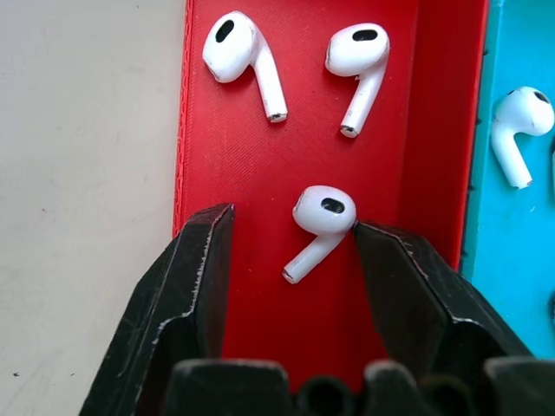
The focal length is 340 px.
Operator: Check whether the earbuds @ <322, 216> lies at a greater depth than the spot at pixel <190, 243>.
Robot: Yes
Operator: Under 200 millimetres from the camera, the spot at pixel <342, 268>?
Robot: Yes
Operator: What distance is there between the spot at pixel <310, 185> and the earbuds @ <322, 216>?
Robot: They're about 15 millimetres apart.
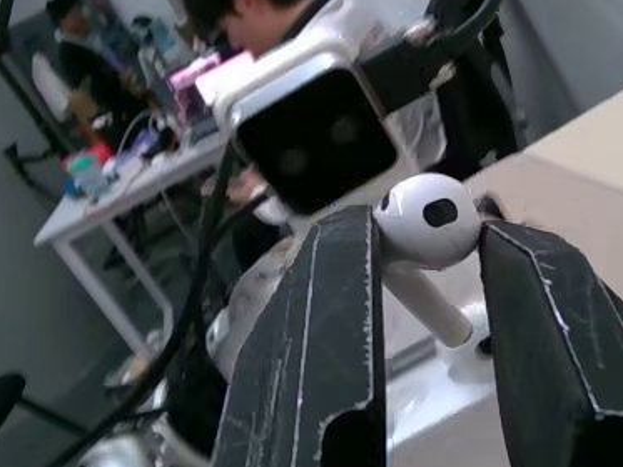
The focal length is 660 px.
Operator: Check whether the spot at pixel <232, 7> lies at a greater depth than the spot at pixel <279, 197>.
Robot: Yes
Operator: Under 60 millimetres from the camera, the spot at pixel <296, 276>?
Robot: No
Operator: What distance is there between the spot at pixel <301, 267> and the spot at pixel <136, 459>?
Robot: They're about 306 millimetres apart.
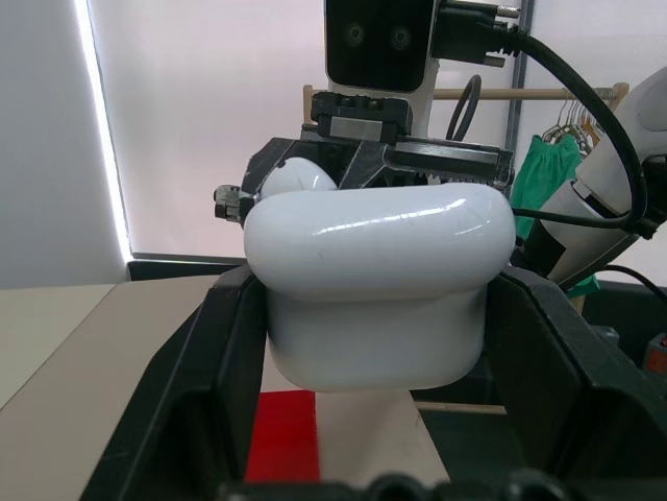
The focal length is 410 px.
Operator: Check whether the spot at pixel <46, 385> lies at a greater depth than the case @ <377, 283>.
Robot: Yes
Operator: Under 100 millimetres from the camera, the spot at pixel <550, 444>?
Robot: Yes
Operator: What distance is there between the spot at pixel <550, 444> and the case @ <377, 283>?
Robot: They're about 40 millimetres apart.
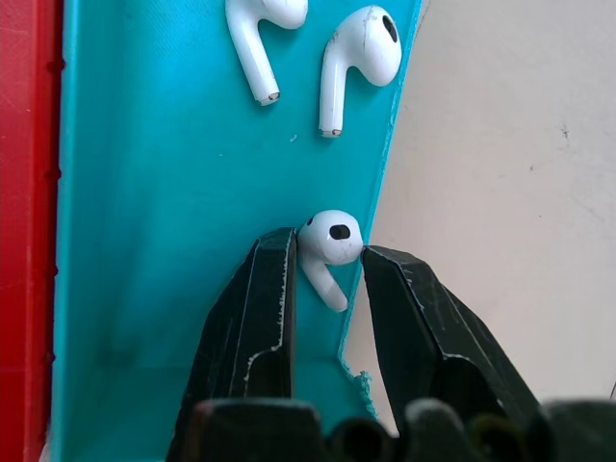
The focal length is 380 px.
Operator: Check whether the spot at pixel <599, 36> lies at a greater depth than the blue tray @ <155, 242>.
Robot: Yes
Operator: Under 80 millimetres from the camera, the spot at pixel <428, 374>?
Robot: Yes
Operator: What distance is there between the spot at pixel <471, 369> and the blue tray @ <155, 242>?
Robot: They're about 79 millimetres apart.
